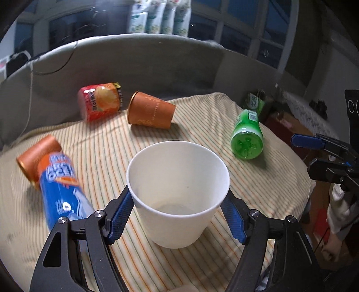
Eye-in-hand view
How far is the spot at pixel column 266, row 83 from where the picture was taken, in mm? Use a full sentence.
The depth of the spot at pixel column 266, row 83 is 683 millimeters.
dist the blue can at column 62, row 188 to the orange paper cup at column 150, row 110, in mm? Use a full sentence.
The 3D distance between the blue can at column 62, row 188 and the orange paper cup at column 150, row 110 comes to 194 millimeters.
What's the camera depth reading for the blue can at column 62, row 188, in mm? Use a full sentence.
The estimated depth of the blue can at column 62, row 188 from the camera is 107 millimeters.
